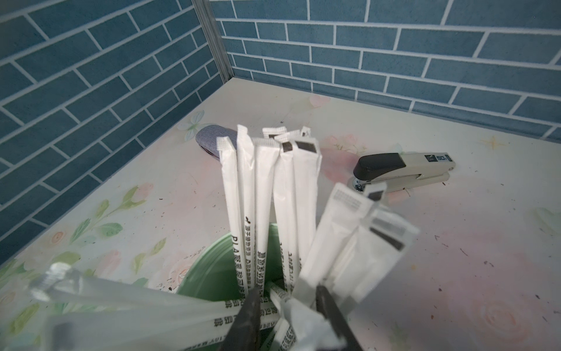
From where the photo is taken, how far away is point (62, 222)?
1.256 ft

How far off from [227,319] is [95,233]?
0.38 meters

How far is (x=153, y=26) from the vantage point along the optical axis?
46.6cm

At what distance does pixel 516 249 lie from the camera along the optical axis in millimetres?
245

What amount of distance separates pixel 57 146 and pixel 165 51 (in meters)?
0.31

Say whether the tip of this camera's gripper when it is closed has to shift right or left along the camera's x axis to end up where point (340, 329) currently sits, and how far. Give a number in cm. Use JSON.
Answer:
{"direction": "right", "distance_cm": 1.9}

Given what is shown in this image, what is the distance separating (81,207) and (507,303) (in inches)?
27.07

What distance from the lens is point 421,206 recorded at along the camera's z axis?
0.30m

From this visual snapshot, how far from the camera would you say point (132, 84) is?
0.47m

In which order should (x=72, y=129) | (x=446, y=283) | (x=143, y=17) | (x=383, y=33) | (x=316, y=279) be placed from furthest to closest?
(x=143, y=17)
(x=72, y=129)
(x=383, y=33)
(x=446, y=283)
(x=316, y=279)

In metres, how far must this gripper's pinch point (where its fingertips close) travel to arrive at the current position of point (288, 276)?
0.04

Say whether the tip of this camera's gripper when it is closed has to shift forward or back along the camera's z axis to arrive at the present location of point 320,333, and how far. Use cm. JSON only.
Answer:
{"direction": "back", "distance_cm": 2.8}

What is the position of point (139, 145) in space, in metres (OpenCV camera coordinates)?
(-0.381, -0.091, 0.521)

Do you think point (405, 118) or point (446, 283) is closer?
point (446, 283)

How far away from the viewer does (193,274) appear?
13.1 centimetres

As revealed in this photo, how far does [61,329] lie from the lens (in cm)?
6.8

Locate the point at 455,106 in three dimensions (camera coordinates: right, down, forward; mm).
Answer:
(334, -137, 383)

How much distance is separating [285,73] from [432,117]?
1.232 ft

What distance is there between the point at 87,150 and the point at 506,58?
0.80 meters

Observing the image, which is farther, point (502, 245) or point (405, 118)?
point (405, 118)

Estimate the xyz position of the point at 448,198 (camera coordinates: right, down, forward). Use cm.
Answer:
(24.8, 2.3, 29.6)

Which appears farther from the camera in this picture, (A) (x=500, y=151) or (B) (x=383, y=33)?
(B) (x=383, y=33)

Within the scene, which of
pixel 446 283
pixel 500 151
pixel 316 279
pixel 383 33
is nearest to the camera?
pixel 316 279

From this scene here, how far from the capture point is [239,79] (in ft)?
1.99

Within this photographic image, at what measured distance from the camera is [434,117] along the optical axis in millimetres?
416

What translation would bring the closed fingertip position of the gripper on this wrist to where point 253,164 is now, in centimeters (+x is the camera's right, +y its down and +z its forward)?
(-1.7, -5.9, 1.2)

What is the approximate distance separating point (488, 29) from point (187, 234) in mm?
554
